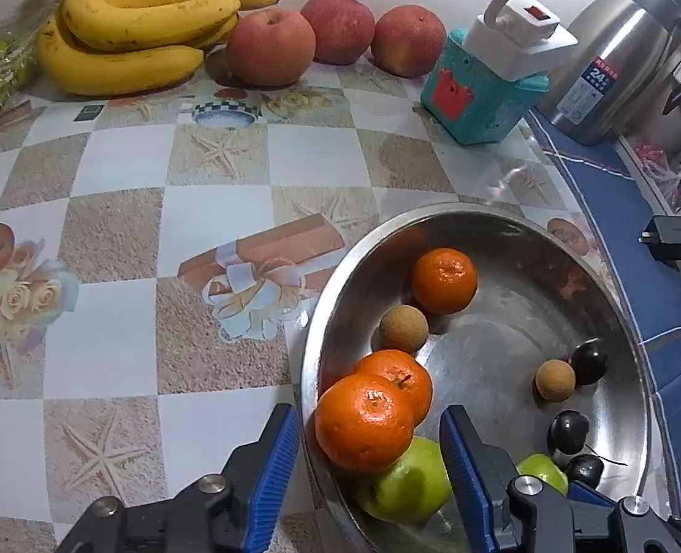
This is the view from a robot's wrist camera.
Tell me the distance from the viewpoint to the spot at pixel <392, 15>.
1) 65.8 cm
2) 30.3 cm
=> 2) 30.3 cm
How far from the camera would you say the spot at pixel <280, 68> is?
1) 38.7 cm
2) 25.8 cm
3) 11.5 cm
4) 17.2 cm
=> 2) 25.8 cm
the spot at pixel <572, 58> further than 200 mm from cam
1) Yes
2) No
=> 1) Yes
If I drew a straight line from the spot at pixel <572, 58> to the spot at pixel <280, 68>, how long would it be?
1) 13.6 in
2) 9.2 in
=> 1) 13.6 in
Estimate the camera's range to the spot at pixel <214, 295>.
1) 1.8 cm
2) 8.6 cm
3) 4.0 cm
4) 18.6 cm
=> 4) 18.6 cm
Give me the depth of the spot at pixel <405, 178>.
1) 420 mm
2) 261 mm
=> 2) 261 mm
